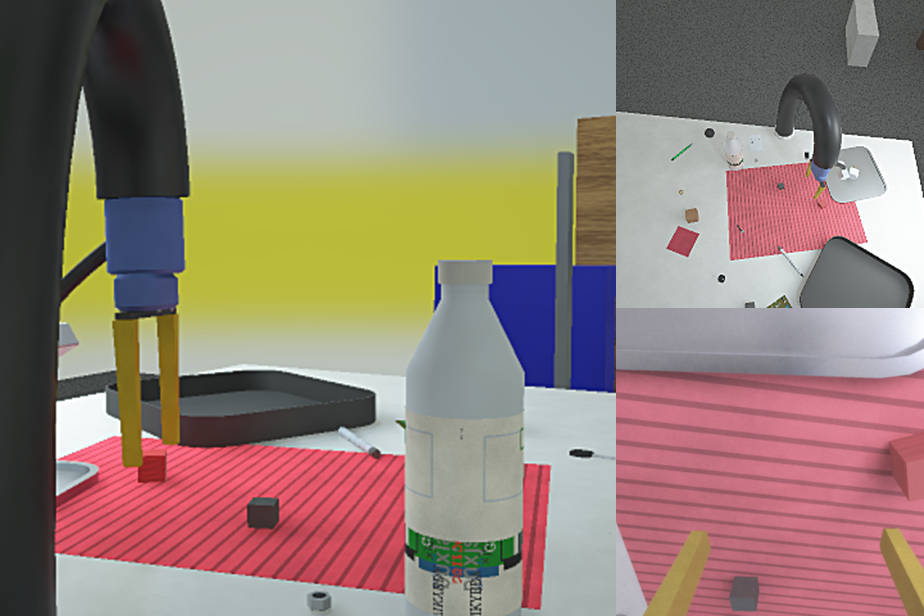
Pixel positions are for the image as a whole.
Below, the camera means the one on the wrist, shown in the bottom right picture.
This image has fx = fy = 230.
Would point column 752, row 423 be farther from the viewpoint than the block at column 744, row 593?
No
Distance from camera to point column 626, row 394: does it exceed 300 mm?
No
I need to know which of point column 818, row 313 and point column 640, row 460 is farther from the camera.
I think point column 640, row 460.
